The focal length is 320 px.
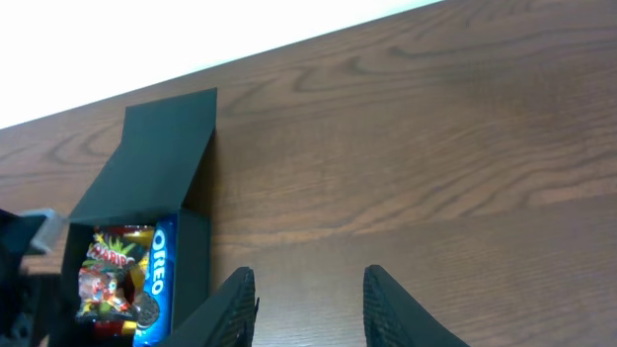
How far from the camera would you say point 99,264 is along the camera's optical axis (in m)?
0.477

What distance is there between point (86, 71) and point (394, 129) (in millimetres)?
576

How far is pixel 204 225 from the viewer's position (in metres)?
0.491

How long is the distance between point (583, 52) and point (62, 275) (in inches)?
31.67

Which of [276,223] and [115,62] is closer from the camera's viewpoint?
[276,223]

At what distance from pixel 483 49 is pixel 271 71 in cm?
33.9

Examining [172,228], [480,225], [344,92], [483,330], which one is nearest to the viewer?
[483,330]

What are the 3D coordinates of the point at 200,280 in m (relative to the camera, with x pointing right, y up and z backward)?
(-0.156, -0.154, -0.461)

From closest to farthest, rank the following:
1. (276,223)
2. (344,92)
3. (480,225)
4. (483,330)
(483,330) < (480,225) < (276,223) < (344,92)

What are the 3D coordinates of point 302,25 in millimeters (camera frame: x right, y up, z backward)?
(-10, 254, -547)

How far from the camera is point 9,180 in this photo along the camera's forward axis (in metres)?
0.657

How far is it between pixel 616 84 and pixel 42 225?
0.694m

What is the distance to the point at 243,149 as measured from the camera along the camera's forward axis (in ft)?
1.752

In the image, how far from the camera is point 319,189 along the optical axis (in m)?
0.480

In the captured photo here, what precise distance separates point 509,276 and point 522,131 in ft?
0.624

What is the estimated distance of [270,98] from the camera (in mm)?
551

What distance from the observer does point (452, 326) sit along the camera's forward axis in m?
0.385

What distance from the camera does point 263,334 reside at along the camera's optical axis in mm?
438

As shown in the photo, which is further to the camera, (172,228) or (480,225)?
(172,228)

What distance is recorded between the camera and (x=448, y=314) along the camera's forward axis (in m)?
0.389

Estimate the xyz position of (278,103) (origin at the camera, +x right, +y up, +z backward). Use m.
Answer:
(-0.051, 0.119, -0.543)

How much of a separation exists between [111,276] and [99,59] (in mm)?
395

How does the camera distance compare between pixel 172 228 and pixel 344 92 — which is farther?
pixel 344 92
